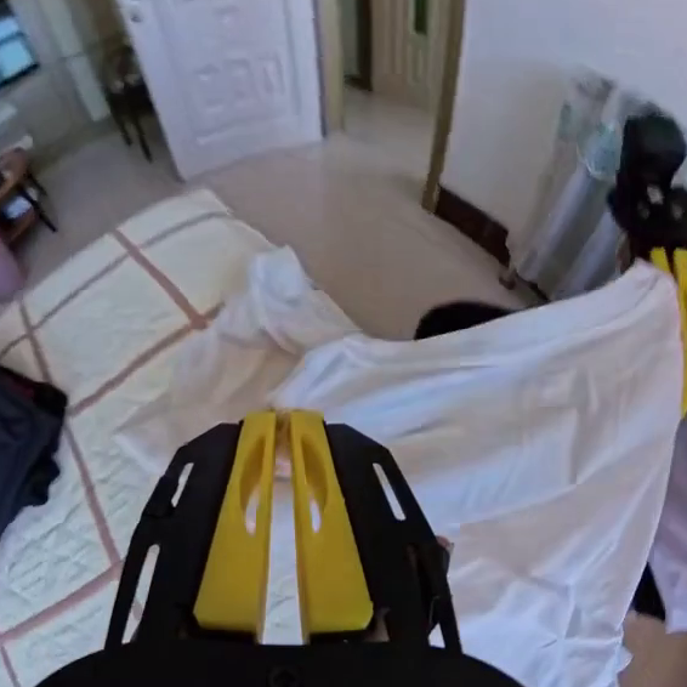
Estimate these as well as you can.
[request] Kindly provide the distance between point (118, 413) and point (331, 526). [cm] Tell me briefly.
[reply] They're about 35 centimetres apart.
[request] Kindly provide the distance between point (188, 153) and point (194, 307). [cm] Tell me briefly.
[reply] They're about 172 centimetres apart.
[request] Kindly provide the distance between point (234, 202) and point (44, 635). [cm] Tell me briefly.
[reply] They're about 175 centimetres apart.
